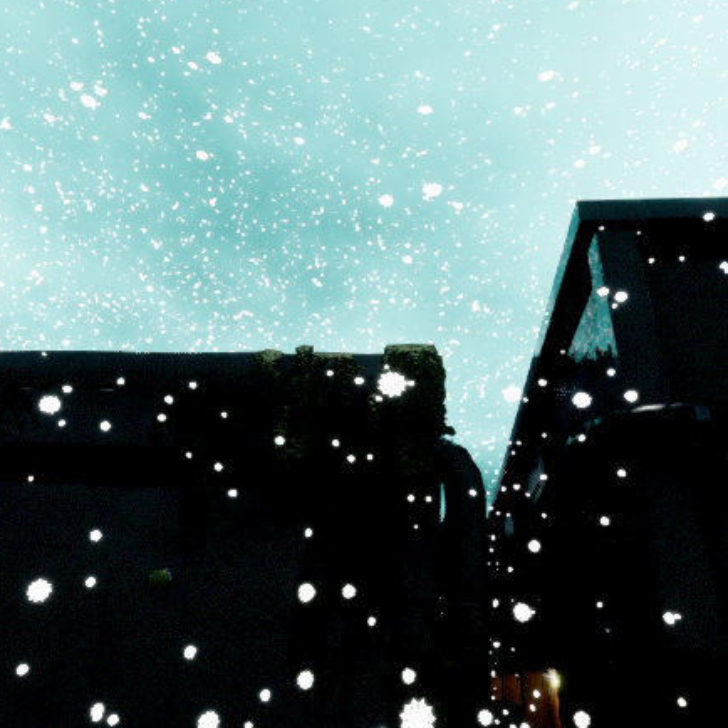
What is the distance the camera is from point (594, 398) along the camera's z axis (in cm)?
1634

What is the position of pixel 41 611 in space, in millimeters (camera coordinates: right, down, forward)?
(-6528, 5042, 11099)

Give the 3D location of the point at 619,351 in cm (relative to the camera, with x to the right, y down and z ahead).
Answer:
(597, -27, 1228)

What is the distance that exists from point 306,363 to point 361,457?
107 inches

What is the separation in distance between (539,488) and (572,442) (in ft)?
48.8

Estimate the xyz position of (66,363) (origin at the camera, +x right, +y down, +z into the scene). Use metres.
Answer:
(-7.60, 0.00, 14.03)

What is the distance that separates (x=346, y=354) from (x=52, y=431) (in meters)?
7.36

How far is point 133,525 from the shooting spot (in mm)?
11781

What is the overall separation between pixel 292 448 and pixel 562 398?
12.4 meters

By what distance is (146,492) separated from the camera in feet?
39.9

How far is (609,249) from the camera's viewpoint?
45.4ft

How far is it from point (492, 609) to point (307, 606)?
90.4ft

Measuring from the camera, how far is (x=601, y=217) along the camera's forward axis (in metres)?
14.0

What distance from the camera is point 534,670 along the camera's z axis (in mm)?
25557

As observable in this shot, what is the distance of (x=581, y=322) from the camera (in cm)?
1762

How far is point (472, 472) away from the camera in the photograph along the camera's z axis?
12549mm

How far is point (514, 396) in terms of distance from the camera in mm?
4257
